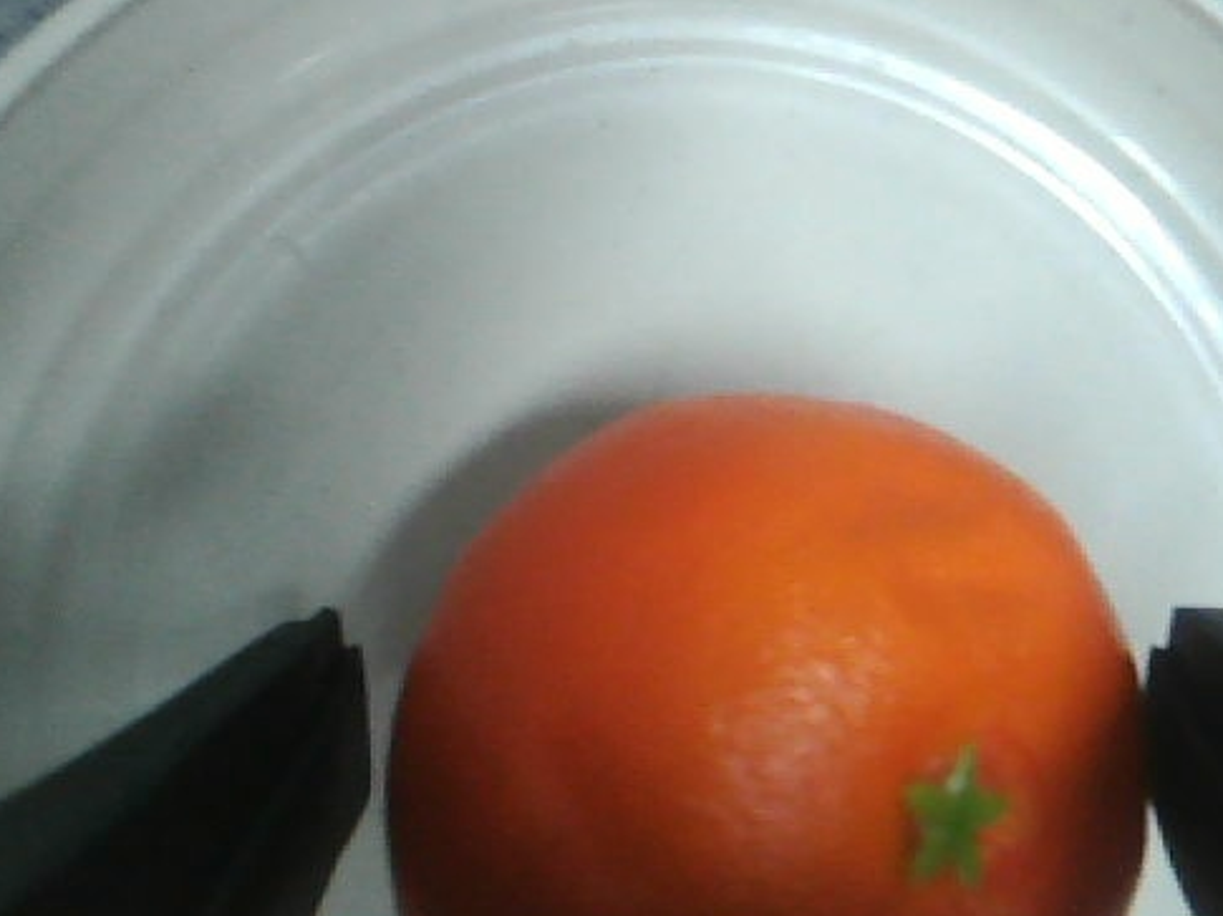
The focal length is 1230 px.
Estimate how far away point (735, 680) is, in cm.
9.4
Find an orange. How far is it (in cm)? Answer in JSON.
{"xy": [767, 750], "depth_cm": 9.2}
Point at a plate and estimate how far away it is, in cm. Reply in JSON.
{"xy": [442, 160], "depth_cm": 15.1}
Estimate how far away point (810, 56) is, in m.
0.163
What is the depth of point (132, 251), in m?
0.132
